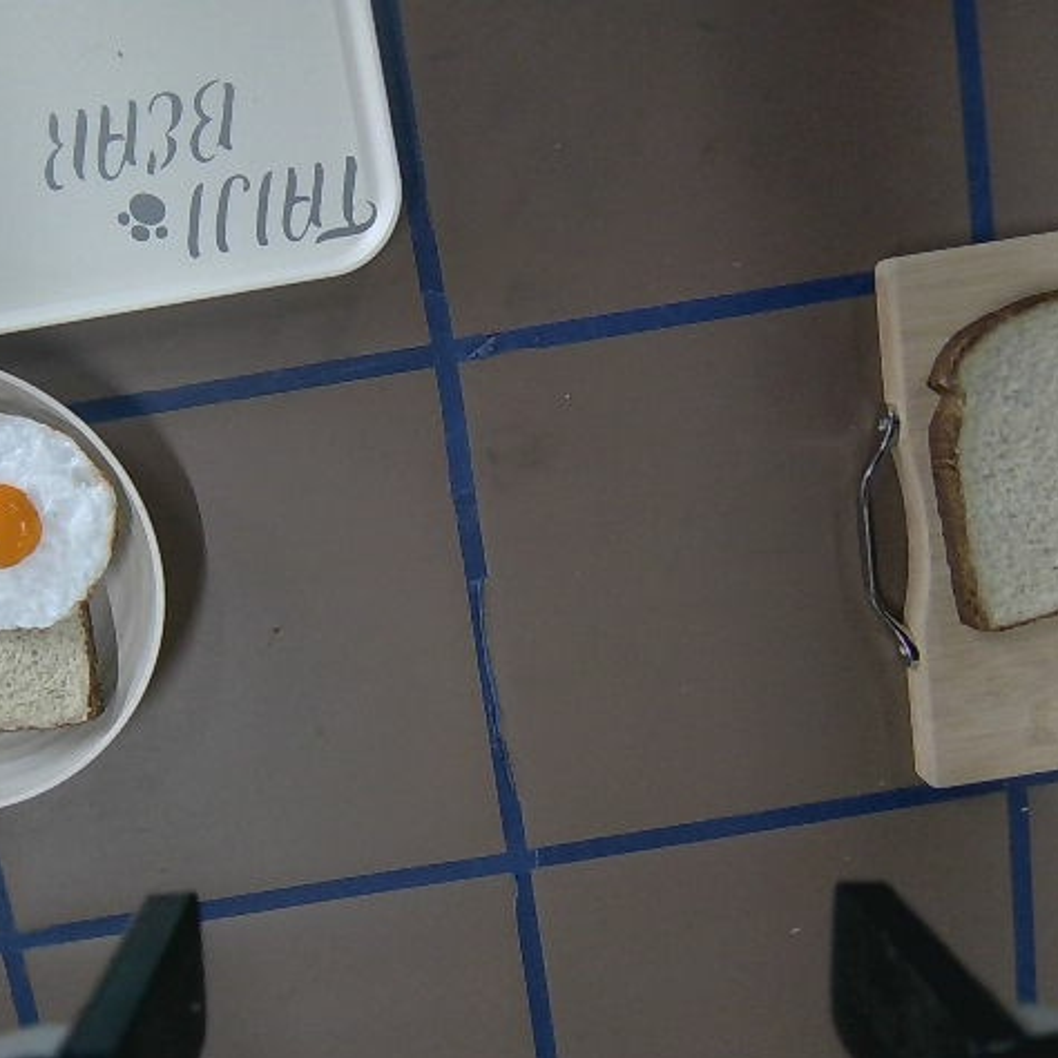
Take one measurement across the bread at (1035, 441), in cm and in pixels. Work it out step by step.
True span ≈ 13.7 cm
Edge pixels: (1035, 295), (1035, 619)
Span in pixels = 619 − 295 = 324 px
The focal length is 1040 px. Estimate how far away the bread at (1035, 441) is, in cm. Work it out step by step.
Distance = focal length × true span / span in pixels = 1040 × 13.7 / 324 = 44.0 cm
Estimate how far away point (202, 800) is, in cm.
47.9
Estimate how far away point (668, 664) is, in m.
0.474
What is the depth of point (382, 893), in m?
0.490
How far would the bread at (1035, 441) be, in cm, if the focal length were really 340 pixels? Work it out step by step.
Distance = focal length × true span / span in pixels = 340 × 13.7 / 324 = 14.4 cm
